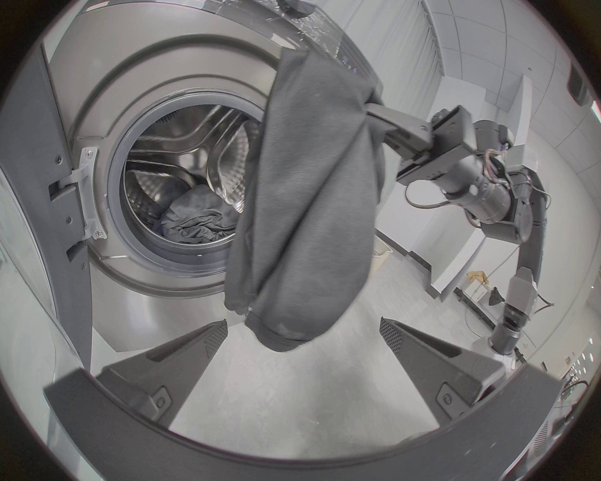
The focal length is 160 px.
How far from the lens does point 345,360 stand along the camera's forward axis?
1.816 ft

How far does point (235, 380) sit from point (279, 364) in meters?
0.15

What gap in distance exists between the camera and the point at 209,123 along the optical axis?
1.185 feet

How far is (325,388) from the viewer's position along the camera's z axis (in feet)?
1.43

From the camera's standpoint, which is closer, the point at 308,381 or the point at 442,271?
the point at 308,381

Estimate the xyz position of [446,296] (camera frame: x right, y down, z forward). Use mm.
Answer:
(1583, 621, 1331)

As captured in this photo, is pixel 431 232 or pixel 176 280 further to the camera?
pixel 431 232

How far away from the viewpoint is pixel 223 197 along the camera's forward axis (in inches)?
21.29

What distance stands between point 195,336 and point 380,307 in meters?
1.12

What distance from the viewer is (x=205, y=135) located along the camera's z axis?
36.9 cm

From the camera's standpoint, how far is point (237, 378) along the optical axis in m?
0.37

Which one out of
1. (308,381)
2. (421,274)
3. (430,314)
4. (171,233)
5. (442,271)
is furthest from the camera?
(421,274)

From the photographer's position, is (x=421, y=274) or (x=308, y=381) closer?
(x=308, y=381)

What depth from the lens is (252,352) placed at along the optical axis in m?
0.47

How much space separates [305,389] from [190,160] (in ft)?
2.61

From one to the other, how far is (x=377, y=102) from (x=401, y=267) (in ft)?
6.49

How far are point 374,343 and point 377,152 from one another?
861mm

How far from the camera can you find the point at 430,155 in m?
0.12

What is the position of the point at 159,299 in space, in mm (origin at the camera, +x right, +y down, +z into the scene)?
(-291, 125, 258)

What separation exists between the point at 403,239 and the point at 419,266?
0.47 meters

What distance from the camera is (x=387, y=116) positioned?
11.2 centimetres

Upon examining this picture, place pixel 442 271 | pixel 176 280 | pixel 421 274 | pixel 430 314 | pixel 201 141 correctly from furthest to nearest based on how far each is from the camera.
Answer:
1. pixel 421 274
2. pixel 442 271
3. pixel 430 314
4. pixel 201 141
5. pixel 176 280

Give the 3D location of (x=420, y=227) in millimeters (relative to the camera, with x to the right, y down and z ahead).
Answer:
(1676, -164, 1939)
